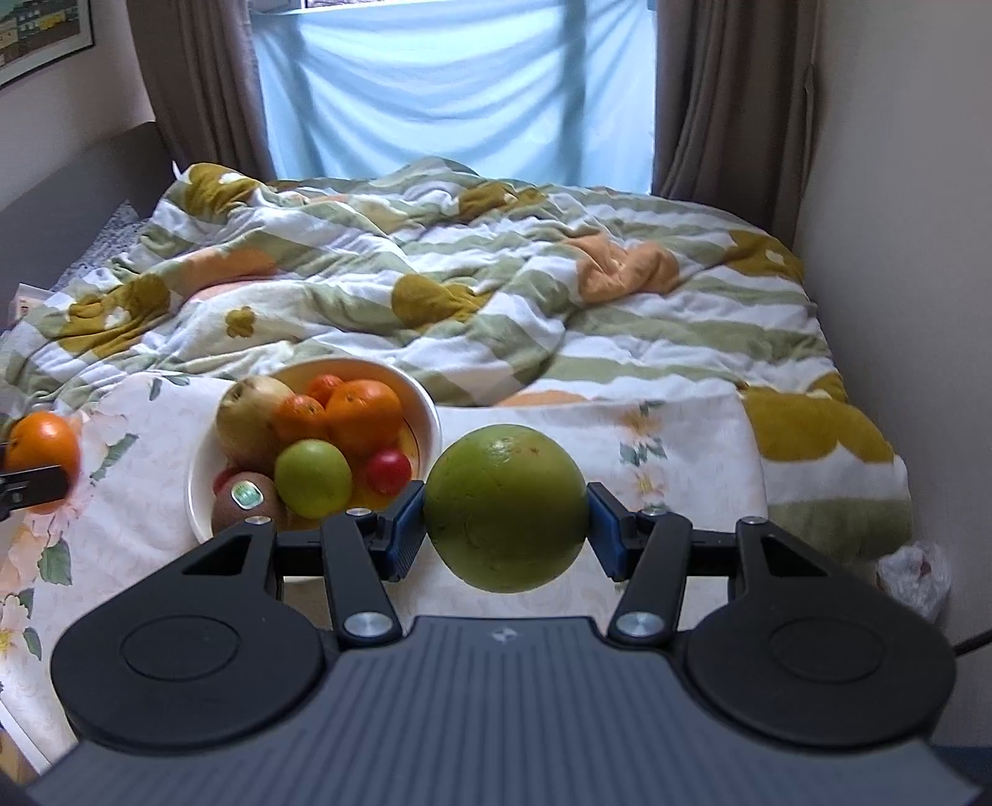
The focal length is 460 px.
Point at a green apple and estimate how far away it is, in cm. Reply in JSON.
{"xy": [314, 478], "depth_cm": 26.5}
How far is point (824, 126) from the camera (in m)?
0.796
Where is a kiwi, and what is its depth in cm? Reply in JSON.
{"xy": [245, 503], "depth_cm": 24.6}
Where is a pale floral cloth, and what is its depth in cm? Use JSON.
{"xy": [682, 447], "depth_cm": 32.7}
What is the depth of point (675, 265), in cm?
80.9
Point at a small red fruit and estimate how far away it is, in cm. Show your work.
Location: (388, 472)
Endpoints: (369, 489), (407, 456)
Size in pixels = sqrt((407 - 369)^2 + (489 - 456)^2) = 50 px
Actual size ≈ 3.3 cm
Distance = focal length * actual size / size in pixels = 460 * 3.3 / 50 = 30.4 cm
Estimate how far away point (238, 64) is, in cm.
100.7
